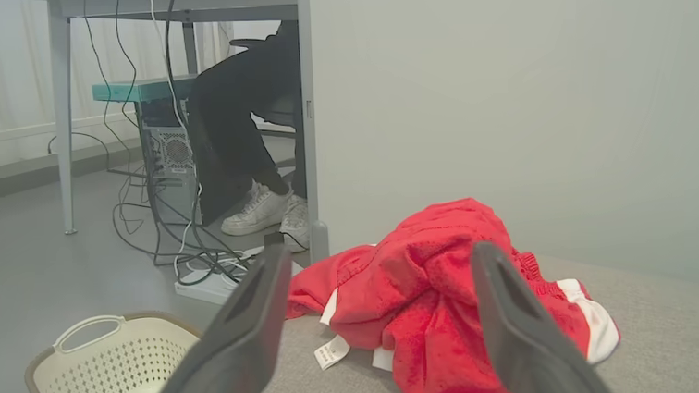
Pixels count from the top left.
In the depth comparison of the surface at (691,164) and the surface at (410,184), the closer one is the surface at (691,164).
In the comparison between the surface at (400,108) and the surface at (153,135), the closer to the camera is the surface at (400,108).
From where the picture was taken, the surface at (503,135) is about 779 millimeters away.
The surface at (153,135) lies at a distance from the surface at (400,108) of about 1097 millimeters.
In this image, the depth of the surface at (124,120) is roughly 2747 millimeters.
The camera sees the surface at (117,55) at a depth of 2727 millimeters.
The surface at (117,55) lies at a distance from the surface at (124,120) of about 370 millimeters.
